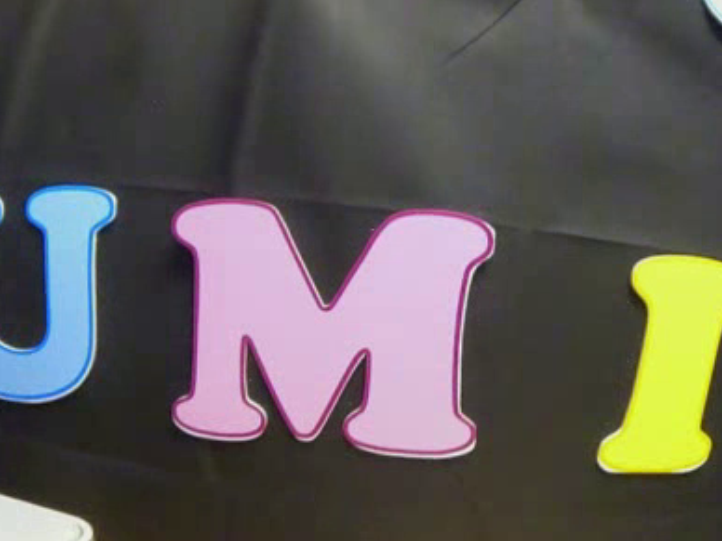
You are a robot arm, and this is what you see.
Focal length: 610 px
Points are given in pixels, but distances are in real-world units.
Determine the distance from the spot at pixel x=613, y=283 to the spot at pixel x=276, y=365. -> 38.2 cm.
The spot at pixel x=471, y=430 — depth? -> 62.8 cm.
How far is the spot at pixel x=719, y=54 from me, looking through this camera? -> 59.9 cm.
What is the direct line distance between the spot at pixel x=471, y=430 and the spot at pixel x=719, y=54? -> 60.8 cm.
